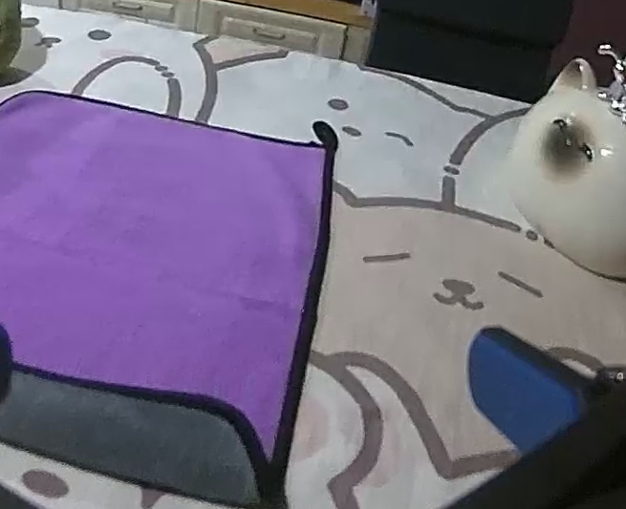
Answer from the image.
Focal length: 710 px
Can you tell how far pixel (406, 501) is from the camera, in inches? The depth is 14.2 inches.
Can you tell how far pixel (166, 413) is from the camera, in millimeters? Estimated at 353 millimeters.
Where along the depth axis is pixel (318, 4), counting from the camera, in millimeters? The depth is 2199 millimeters.
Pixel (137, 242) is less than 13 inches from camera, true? no
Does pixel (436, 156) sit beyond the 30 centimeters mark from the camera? yes
